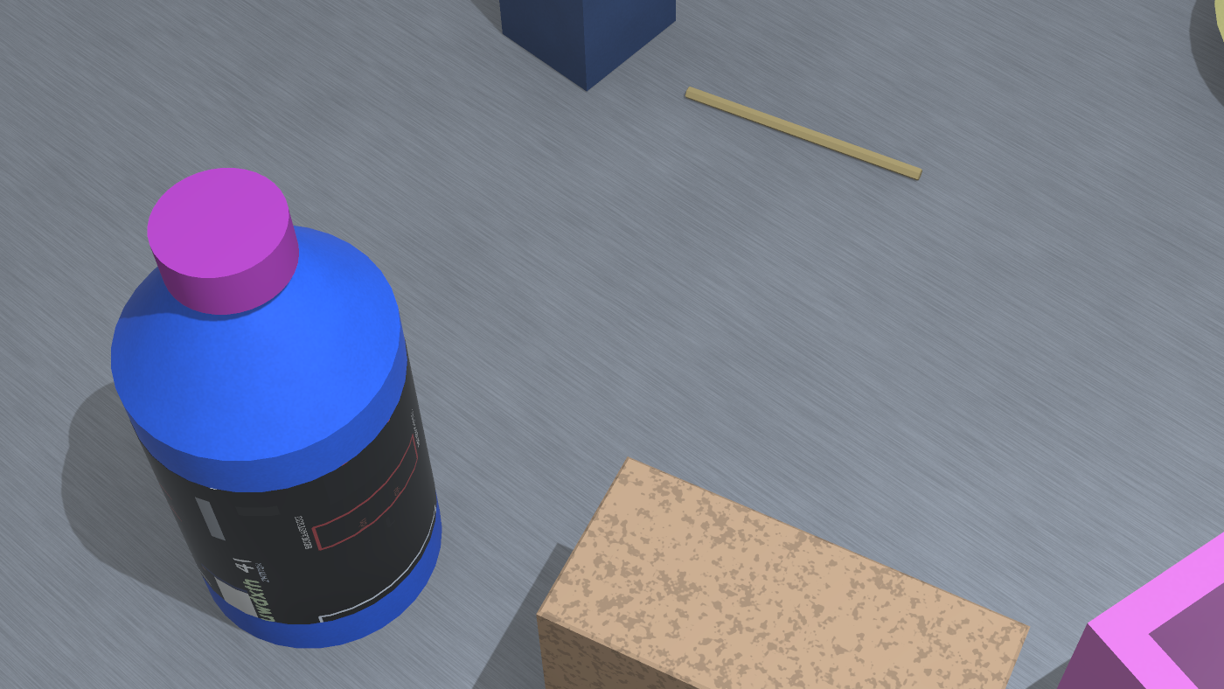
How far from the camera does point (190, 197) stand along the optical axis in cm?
37.4

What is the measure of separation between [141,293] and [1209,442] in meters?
0.298

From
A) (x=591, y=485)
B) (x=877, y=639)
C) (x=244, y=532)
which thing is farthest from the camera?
(x=591, y=485)

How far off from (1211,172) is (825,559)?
23.5 centimetres

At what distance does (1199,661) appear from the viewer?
0.322 m

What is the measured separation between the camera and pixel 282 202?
0.373 meters

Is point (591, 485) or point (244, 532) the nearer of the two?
point (244, 532)

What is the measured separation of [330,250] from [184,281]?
0.045 meters

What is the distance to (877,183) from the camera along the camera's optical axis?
1.819ft

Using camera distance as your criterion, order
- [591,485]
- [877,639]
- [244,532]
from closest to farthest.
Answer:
1. [877,639]
2. [244,532]
3. [591,485]

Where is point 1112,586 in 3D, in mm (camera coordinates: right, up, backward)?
(136, -65, -472)

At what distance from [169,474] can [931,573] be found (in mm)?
205

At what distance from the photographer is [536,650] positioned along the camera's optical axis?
46.5cm

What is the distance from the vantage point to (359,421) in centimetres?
39.5

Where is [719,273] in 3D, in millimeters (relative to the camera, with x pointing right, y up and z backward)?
(33, 22, -535)

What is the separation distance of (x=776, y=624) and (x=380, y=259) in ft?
0.680

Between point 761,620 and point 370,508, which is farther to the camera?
point 370,508

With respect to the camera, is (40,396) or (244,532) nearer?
(244,532)

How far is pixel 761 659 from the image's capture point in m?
0.384

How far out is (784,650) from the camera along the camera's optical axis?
0.385 meters

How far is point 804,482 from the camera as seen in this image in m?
0.493

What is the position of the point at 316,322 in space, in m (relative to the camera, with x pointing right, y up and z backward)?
(-0.065, 0.005, -0.385)
